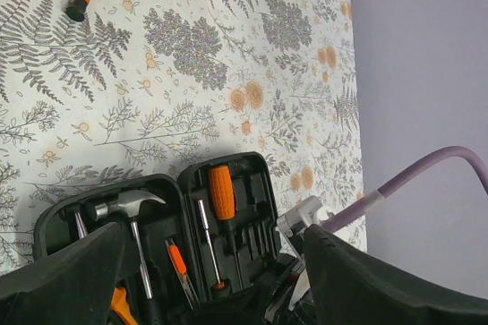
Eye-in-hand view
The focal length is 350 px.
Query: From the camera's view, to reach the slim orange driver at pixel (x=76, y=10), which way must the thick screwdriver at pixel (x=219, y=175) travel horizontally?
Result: left
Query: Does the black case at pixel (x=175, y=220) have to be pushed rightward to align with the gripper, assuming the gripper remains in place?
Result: Yes
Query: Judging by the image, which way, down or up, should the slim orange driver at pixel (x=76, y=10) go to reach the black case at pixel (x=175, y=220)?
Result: down
